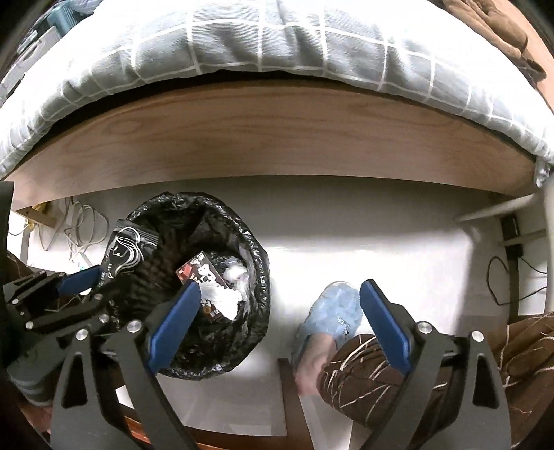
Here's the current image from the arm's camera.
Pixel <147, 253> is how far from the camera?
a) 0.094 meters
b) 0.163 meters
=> b) 0.163 meters
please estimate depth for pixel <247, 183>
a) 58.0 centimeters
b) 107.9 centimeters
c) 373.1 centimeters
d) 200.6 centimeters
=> a) 58.0 centimeters
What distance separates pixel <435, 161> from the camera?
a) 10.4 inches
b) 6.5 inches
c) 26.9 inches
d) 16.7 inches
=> a) 10.4 inches
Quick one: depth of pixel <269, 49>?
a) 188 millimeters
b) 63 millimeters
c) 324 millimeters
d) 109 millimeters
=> d) 109 millimeters
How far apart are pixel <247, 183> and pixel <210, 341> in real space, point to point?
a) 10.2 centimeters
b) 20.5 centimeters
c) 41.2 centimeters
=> c) 41.2 centimeters
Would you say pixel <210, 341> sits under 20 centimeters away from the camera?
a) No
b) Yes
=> a) No
